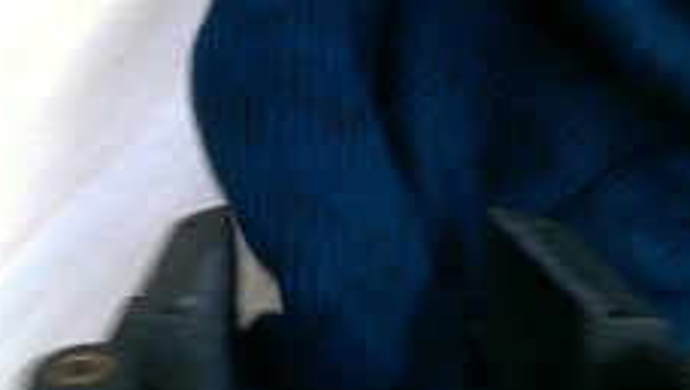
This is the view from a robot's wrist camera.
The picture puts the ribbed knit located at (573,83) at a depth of 0.157 m.
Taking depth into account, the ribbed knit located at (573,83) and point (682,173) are 0.032 m apart.
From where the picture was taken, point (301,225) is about 0.104 m away.
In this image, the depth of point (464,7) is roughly 0.162 m.
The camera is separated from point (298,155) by 0.108 m.
